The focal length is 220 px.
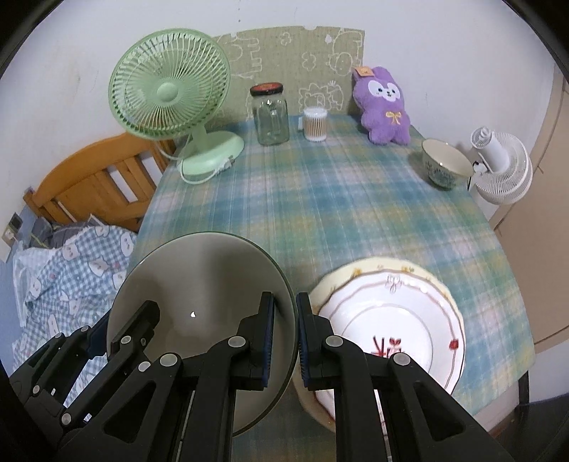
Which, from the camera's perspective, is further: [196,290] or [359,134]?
[359,134]

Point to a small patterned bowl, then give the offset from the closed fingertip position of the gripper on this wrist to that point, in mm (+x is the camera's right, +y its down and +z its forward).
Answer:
(445, 167), offset (286, -171, 164)

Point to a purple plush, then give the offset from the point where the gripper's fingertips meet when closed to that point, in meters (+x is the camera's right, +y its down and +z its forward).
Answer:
(386,107), offset (0.238, -0.352, 0.265)

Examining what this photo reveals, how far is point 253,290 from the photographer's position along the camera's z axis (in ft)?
0.447

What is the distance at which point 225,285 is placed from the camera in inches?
5.87

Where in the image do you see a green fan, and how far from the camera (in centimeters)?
[171, 92], 24.6 centimeters

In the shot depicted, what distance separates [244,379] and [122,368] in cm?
6.5

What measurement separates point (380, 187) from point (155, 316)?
392 millimetres

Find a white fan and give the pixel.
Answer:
[501, 167]

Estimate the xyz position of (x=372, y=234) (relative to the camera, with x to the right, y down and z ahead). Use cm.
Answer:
(13.4, -1.4, 31.2)

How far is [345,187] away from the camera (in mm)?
373

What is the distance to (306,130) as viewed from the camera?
1.499 feet

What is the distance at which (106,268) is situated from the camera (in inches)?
22.84

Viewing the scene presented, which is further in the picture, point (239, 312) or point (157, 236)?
point (157, 236)

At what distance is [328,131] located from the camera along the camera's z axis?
0.495 metres

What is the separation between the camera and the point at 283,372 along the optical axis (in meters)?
0.088

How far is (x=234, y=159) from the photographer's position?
0.446 m

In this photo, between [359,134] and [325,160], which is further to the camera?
[359,134]

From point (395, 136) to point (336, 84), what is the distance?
208 millimetres

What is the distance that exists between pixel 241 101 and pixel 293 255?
44.8 centimetres

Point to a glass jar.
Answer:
(270, 114)

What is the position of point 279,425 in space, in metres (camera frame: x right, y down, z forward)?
(-0.004, 0.202, 0.180)

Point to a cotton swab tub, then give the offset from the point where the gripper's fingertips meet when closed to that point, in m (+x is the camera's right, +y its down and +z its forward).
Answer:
[315,123], offset (0.069, -0.301, 0.298)
